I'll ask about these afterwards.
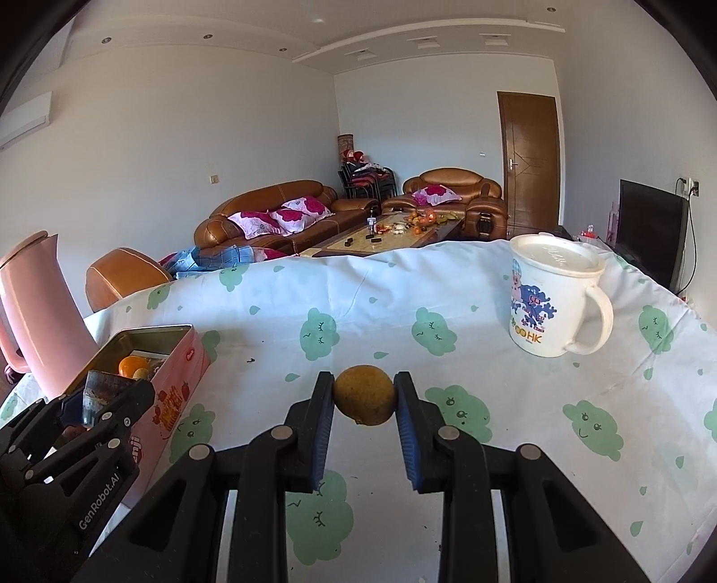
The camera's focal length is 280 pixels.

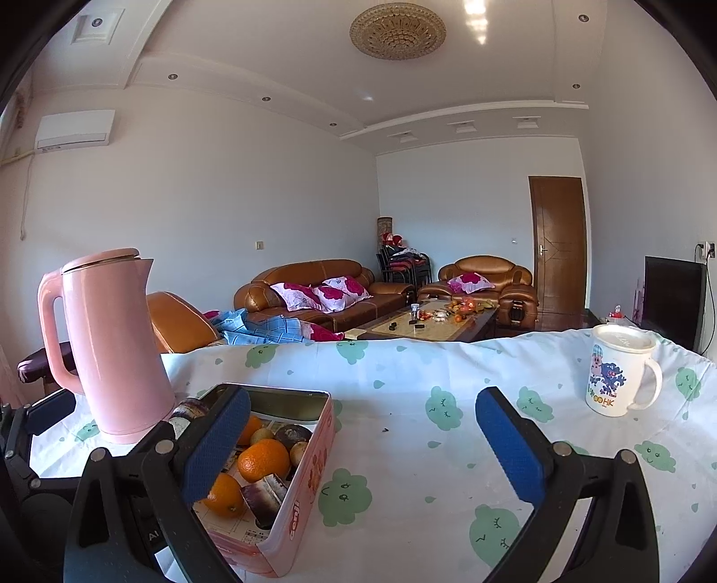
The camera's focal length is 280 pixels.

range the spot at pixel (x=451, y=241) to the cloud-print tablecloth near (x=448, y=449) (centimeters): 431.7
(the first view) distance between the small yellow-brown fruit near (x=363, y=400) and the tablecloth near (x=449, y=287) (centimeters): 23.0
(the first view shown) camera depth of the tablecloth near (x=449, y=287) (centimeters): 30.2
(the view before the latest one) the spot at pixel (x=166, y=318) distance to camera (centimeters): 31.6
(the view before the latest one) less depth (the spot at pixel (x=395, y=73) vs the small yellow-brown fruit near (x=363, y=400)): small yellow-brown fruit near (x=363, y=400)
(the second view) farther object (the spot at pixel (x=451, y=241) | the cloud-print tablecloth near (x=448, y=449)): spot at pixel (x=451, y=241)
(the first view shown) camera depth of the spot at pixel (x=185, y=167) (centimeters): 203.6
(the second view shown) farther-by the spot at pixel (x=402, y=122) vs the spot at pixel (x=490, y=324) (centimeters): 122.0
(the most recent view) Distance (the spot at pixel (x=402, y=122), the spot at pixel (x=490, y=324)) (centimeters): 306.2
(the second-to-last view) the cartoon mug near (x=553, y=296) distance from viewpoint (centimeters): 18.9
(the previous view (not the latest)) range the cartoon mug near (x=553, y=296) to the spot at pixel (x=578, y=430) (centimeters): 11.2
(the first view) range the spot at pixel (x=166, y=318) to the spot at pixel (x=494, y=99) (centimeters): 446.2
